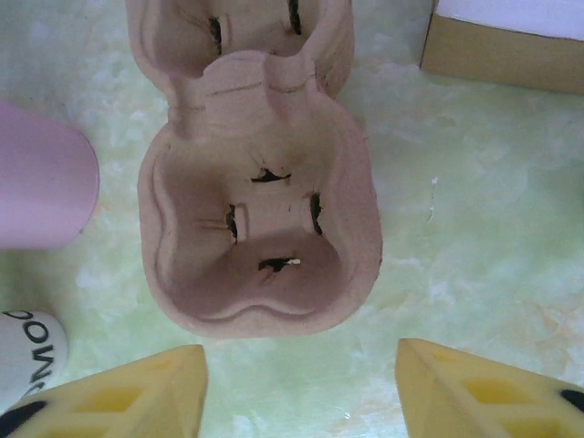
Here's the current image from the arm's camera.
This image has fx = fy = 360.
If something struck the cardboard box near (526,43) on its left as seen in the photo, would the cardboard box near (526,43) move toward the middle or the edge of the frame?
Options: the edge | the middle
Answer:
the edge
If the gripper moved sideways into the cream-white cup near (33,339), which side of the gripper, left or right, would lead into the contact, as the camera sees it?
Options: right | left
Answer:
left
